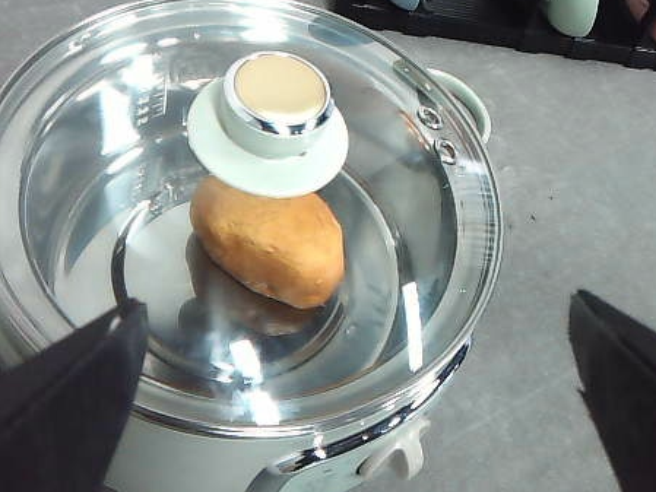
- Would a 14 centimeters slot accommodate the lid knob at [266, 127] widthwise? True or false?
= true
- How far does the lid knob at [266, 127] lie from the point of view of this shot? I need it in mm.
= 265
